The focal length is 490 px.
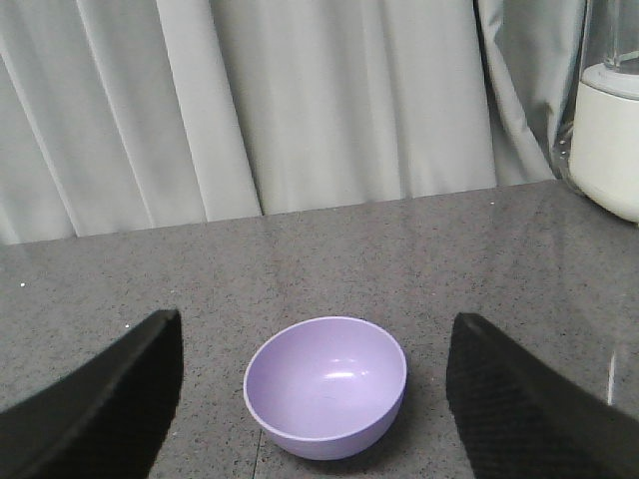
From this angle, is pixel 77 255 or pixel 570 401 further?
pixel 77 255

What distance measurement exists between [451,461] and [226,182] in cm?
54.8

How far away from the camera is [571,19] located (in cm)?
69.0

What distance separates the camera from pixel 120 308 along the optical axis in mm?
647

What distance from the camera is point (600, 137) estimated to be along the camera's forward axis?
2.042 feet

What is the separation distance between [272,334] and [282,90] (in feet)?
1.251

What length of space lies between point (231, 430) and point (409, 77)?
1.764ft

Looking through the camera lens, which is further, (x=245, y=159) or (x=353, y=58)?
(x=245, y=159)

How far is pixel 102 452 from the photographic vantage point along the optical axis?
0.078 meters

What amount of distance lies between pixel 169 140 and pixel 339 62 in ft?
0.960

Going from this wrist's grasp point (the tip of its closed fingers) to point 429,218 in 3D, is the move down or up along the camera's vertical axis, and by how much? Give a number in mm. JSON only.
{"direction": "up", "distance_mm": 40}

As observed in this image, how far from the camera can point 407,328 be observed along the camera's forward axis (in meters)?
0.521

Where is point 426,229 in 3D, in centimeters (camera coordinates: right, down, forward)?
(15.3, 0.6, 70.8)

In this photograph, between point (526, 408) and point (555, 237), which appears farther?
point (555, 237)

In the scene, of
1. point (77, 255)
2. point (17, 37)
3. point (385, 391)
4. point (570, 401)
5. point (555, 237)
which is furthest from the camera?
point (77, 255)

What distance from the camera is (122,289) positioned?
686 millimetres

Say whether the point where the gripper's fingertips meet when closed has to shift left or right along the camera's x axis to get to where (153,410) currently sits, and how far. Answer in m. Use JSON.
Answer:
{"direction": "left", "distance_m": 0.033}

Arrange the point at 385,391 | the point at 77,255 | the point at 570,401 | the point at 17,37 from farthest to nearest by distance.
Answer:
the point at 77,255 > the point at 17,37 > the point at 385,391 > the point at 570,401

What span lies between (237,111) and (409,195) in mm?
305

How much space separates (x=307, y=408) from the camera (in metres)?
0.431

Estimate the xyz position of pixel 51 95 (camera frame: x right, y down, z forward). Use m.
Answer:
(-0.401, -0.194, 0.748)

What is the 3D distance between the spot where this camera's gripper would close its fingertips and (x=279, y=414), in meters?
0.326

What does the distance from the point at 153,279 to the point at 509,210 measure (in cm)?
51.6

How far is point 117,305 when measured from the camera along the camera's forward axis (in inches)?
25.69

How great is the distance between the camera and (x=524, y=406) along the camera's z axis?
0.084m

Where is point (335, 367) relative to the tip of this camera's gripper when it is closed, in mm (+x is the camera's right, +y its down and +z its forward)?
(15, 101, 334)

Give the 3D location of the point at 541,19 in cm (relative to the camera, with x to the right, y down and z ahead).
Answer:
(31.1, -28.8, 70.0)
